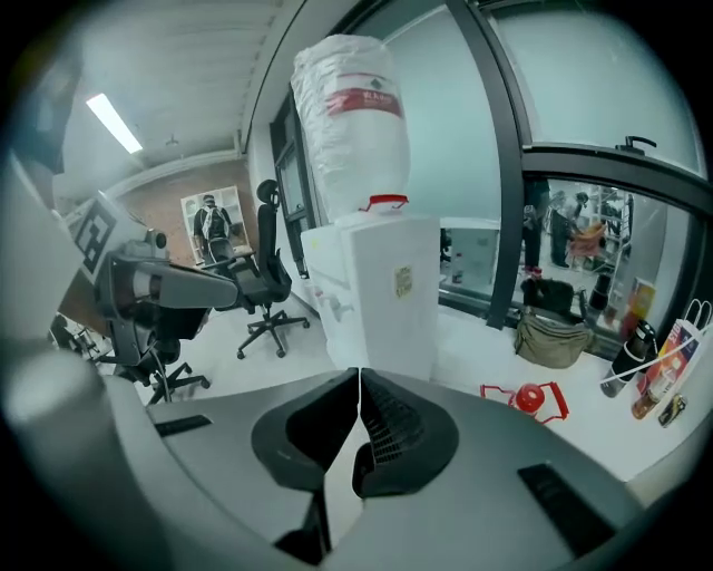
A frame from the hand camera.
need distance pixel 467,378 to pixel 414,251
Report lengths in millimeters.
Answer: 533 mm
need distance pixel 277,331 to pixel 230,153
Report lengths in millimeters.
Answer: 3255 mm
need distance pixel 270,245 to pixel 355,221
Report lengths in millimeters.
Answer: 999 mm
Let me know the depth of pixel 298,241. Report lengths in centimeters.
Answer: 249.8 cm
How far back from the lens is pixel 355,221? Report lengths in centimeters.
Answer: 32.1 cm
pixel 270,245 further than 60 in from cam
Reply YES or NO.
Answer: NO
